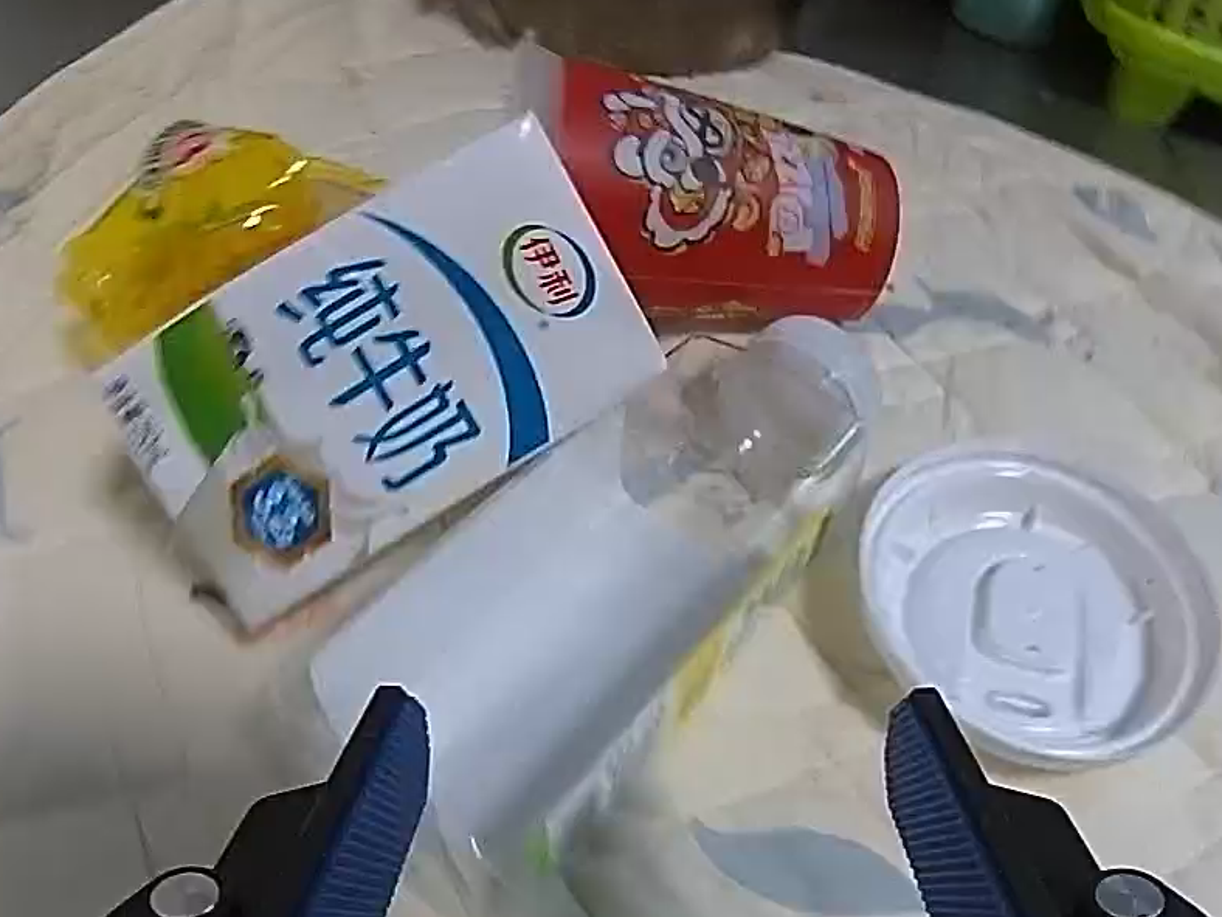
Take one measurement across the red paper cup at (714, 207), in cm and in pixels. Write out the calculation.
True span ≈ 6.4 cm
Edge pixels: (682, 326), (742, 108)
Apparent span = √((742 - 682)² + (326 - 108)²) = 226 px
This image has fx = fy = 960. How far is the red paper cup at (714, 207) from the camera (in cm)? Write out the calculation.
Depth = focal length × true span / apparent span = 960 × 6.4 / 226 = 27.2 cm
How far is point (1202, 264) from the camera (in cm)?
35.5
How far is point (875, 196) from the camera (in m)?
0.265
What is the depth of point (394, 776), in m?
0.104
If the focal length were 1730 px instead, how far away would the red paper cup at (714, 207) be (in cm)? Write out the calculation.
Depth = focal length × true span / apparent span = 1730 × 6.4 / 226 = 49.0 cm
